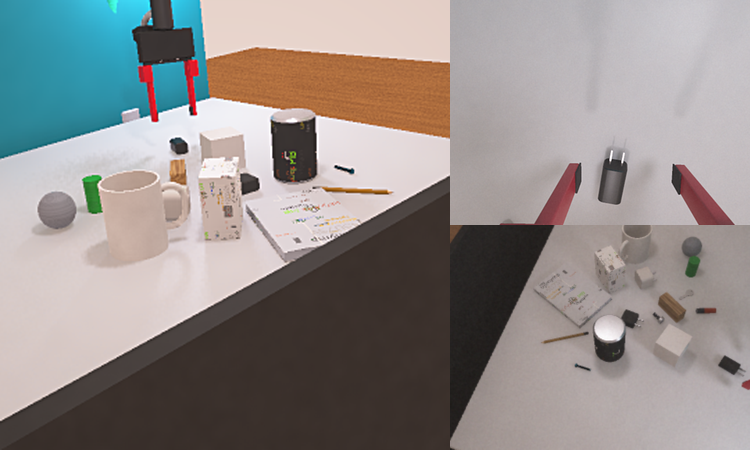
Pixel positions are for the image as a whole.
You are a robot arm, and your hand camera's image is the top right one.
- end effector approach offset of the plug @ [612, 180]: 37 millimeters.
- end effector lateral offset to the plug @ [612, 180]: Left 12 millimeters.
